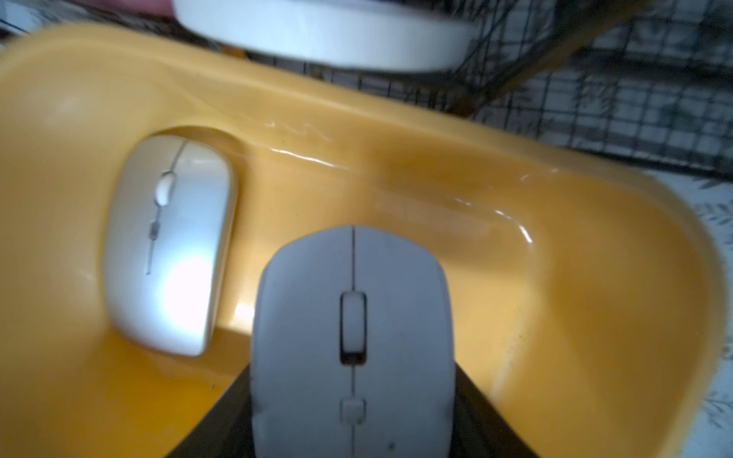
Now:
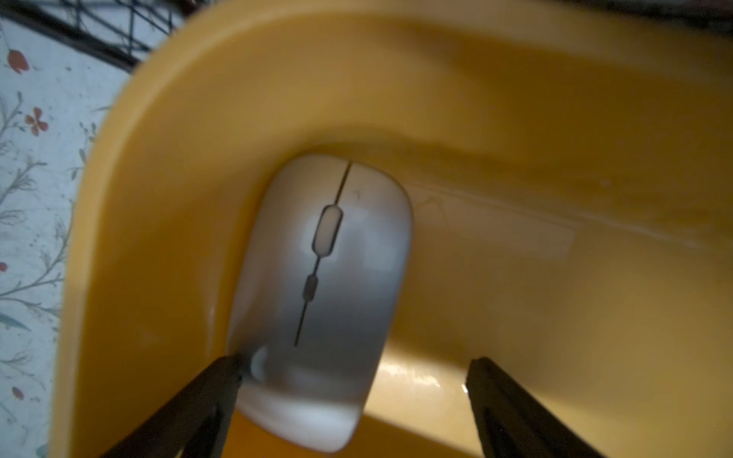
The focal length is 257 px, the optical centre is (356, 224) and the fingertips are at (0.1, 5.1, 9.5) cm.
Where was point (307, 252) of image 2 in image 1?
[151, 205]
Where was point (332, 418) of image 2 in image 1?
[187, 327]
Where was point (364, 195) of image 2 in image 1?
[193, 163]
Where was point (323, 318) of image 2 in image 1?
[166, 251]
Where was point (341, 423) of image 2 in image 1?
[196, 330]
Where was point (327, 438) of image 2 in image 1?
[188, 344]
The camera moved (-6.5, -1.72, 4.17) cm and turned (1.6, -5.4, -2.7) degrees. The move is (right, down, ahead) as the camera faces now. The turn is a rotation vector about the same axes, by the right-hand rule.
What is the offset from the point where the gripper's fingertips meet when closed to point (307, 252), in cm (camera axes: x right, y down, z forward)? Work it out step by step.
Same point in image 1: (151, 205)
Lens distortion: small
Without the rotation = (151, 205) rotated by (-1.6, 5.4, 2.7) degrees = (189, 205)
Disparity in x = 189 - 307 = -118 px
Pixels from centre = 189 - 356 = -167 px
Depth = (focal length * move right - pixels from centre * move ahead) / disparity = (257 * (-6.5) - (-167) * 4.17) / (-118) = (-1670.5 - (-696.39)) / (-118) = -974.11 / (-118) = 8.3 cm
Right of the camera = (x - centre x) * depth / focal length = (307 - 356) * 8.3 / 257 = -1.6 cm
Down from the camera = (y - centre y) * depth / focal length = (252 - 224) * 8.3 / 257 = 0.9 cm
From the fingertips = (right, down, depth) - fingertips = (-1.6, 0.9, 8.3) - (0.1, 5.1, 9.5) = (-1.7, -4.2, -1.2) cm
Would closing now pinch that exact spot? no
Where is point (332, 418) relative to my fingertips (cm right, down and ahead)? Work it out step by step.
Same point in image 1: (187, 327)
Lens distortion: small
Without the rotation = (187, 327) rotated by (-1.6, 5.4, 2.7) degrees = (214, 322)
Disparity in x = 214 - 332 = -118 px
Pixels from centre = 214 - 356 = -142 px
Depth = (focal length * move right - pixels from centre * move ahead) / disparity = (257 * (-6.5) - (-142) * 4.17) / (-118) = (-1670.5 - (-592.14)) / (-118) = -1078.36 / (-118) = 9.1 cm
Right of the camera: about -0.8 cm
Down from the camera: about 6.4 cm
From the fingertips = (right, down, depth) - fingertips = (-0.8, 6.4, 9.1) - (0.1, 5.1, 9.5) = (-0.9, 1.3, -0.4) cm
Would closing now pinch that exact spot? maybe
